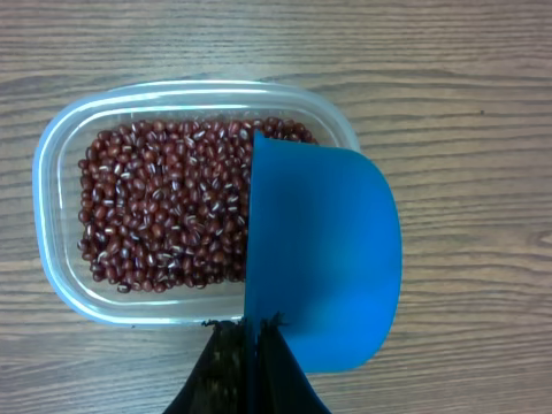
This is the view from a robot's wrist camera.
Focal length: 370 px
Along the viewing direction, how far away is the spot at (x=280, y=372)? about 2.6 in
How far off is the spot at (x=263, y=108) from whoever took this picture? about 7.5 in
checking depth order, the spot at (x=337, y=86) or the tub located at (x=47, y=201) nearer the camera? the tub located at (x=47, y=201)
Compute the depth of the beans located at (x=162, y=219) in camera coordinates. about 7.8 in
If you stretched a string from the tub located at (x=47, y=201) straight to the beans located at (x=162, y=219), how long would it be? about 2.2 in
When you look at this photo, can you tell me which of the two, the spot at (x=24, y=228) or the spot at (x=215, y=255), is positioned farther away from the camera that took it? the spot at (x=24, y=228)
Farther one, the spot at (x=115, y=189) or the spot at (x=429, y=73)? the spot at (x=429, y=73)
how far is the spot at (x=215, y=255) from the spot at (x=280, y=372) in real life about 5.6 in
